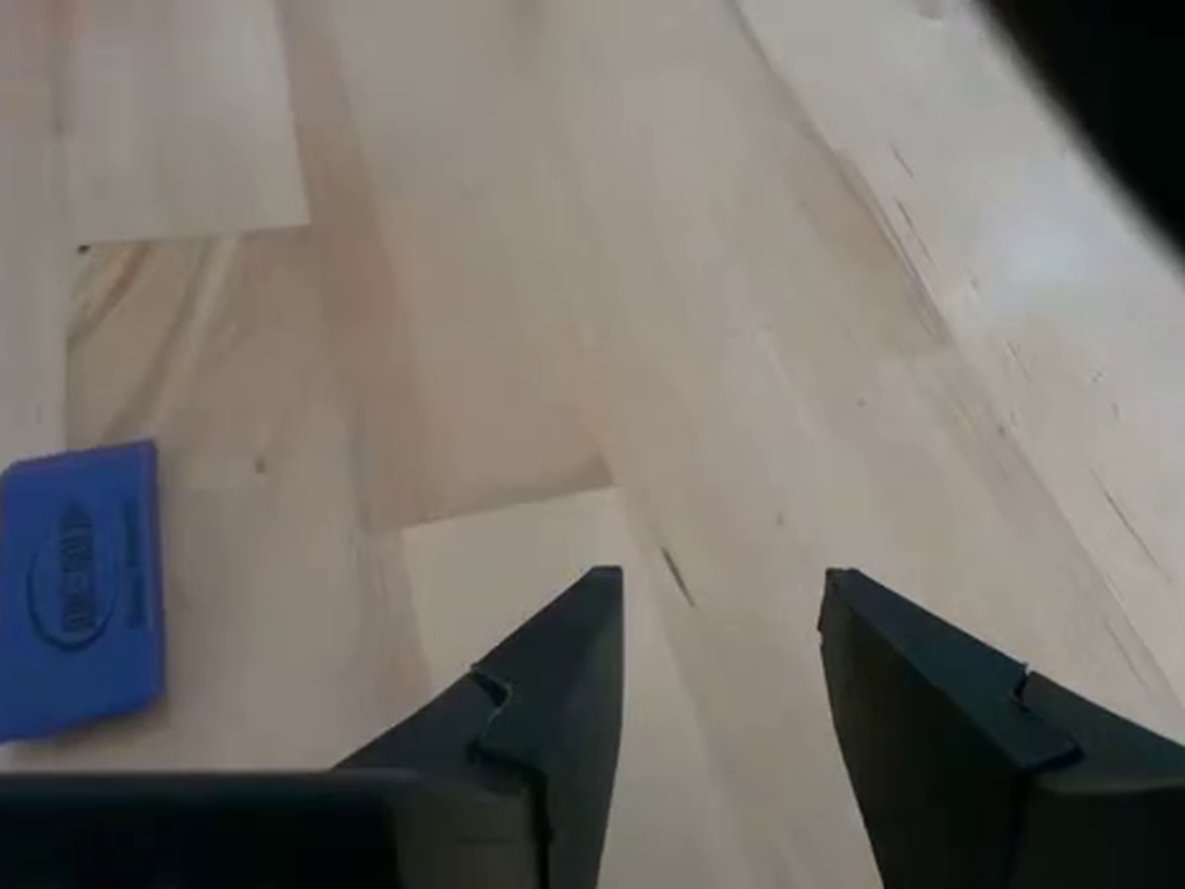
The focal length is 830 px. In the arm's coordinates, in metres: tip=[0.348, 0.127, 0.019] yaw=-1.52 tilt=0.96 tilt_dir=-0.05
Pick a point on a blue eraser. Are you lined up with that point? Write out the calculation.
Blue eraser: pixel (79, 593)
Going straight down, the gripper lands at: (683, 688)
Offset right in the picture ≈ -0.094 m
Offset up in the picture ≈ 0.006 m
Picture right, in the arm's axes = (cos(yaw), sin(yaw)) = (cos(-1.52), sin(-1.52)) = (0.051, -0.999)
Picture up, in the arm's axes = (-sin(yaw), cos(yaw)) = (0.999, 0.051)
Move = offset right * picture right + offset up * picture up = -0.094 * (0.051, -0.999) + 0.006 * (0.999, 0.051) = (0.001, 0.094) m
Target = tip + move = (0.348, 0.127) + (0.001, 0.094) = (0.349, 0.221) m
Distance to move = sqrt(0.001^2 + 0.094^2) = 0.094 m
Lined up (within 0.02 m)? 0.094 >= 0.02, so no
